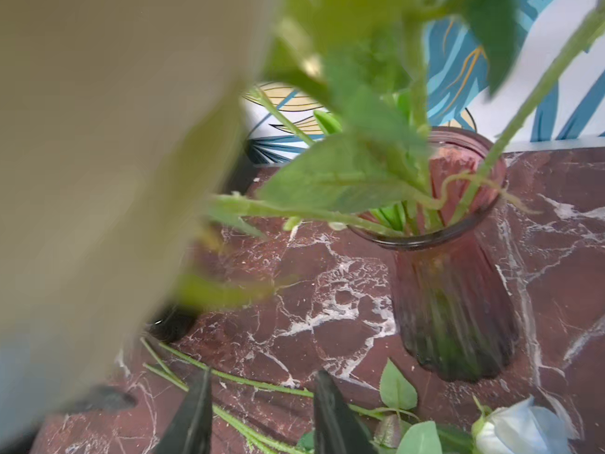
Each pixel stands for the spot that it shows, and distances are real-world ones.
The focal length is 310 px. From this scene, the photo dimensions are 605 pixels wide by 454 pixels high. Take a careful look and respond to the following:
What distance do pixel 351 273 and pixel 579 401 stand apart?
23.4 cm

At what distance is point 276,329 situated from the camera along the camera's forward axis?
17.70 inches

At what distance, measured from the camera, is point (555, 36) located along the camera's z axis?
392 millimetres

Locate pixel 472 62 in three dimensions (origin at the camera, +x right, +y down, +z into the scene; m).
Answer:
(0.224, -0.206, 0.441)

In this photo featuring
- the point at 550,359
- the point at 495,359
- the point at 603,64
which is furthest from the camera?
the point at 603,64

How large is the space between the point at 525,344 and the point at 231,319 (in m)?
0.359

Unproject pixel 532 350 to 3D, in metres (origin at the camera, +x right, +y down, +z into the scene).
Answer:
(0.209, 0.105, 0.330)

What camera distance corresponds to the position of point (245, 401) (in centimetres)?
40.3

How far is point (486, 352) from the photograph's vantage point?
28.6cm

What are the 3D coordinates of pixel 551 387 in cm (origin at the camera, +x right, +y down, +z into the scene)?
(21.0, 12.7, 31.0)

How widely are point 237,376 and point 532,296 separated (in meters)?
0.351

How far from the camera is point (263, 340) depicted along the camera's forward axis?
1.461 feet

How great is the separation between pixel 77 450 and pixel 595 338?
0.655 meters

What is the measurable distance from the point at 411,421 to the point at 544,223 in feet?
0.832

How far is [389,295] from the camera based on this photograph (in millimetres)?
415

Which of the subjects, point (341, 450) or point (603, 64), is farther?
point (603, 64)

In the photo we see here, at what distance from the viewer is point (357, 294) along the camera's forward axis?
0.433m

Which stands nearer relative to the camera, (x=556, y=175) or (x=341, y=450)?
(x=341, y=450)

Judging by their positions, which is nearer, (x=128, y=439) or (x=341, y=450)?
(x=341, y=450)

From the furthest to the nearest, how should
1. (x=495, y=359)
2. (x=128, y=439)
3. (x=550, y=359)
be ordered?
(x=128, y=439)
(x=550, y=359)
(x=495, y=359)

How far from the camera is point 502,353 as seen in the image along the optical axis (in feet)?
0.967

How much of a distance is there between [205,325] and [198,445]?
0.466 m

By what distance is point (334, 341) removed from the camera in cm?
40.7
